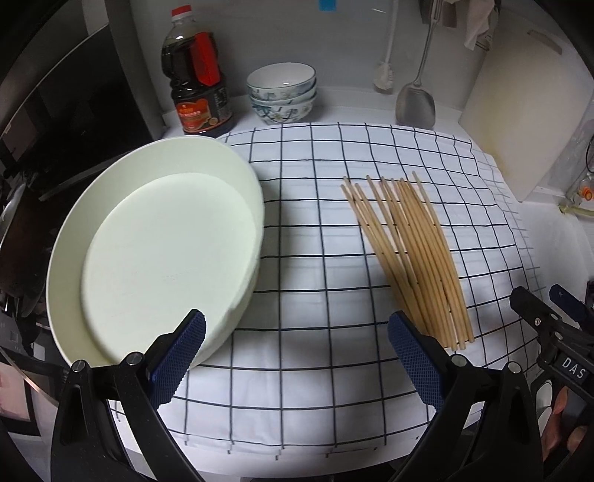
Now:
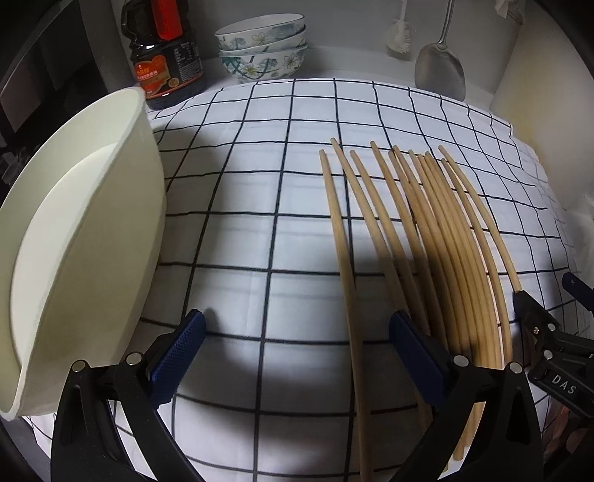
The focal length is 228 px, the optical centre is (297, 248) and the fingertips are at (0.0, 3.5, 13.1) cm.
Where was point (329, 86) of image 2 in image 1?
[336, 130]
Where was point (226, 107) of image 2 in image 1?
[265, 147]
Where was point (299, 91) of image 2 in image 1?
[316, 136]
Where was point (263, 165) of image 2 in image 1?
[305, 195]
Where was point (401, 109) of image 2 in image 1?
[386, 145]
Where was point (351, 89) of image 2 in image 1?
[351, 132]
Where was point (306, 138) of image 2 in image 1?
[328, 175]
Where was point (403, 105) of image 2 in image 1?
[387, 142]
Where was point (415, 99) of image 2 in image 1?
[395, 135]
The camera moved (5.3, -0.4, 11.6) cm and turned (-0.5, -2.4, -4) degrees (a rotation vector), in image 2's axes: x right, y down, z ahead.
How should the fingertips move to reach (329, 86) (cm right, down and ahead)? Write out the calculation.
Same point in image 1: (336, 130)
Lens distortion: too large to triangulate
Depth ≈ 20.7 cm
Right of the camera ≈ 3.7 cm
Down from the camera ≈ -18.1 cm
From the fingertips = (right, down, depth) - fingertips = (3.7, -18.1, 20.7) - (0.0, 3.5, 13.1) = (3.7, -21.6, 7.6) cm
Between the fingers? no
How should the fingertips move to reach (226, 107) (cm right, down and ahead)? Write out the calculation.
Same point in image 1: (265, 147)
Lens distortion: too large to triangulate
Depth ≈ 20.7 cm
Right of the camera ≈ -7.7 cm
Down from the camera ≈ -15.5 cm
From the fingertips = (right, down, depth) - fingertips = (-7.7, -15.5, 20.7) - (0.0, 3.5, 13.1) = (-7.7, -19.0, 7.6) cm
Between the fingers? no
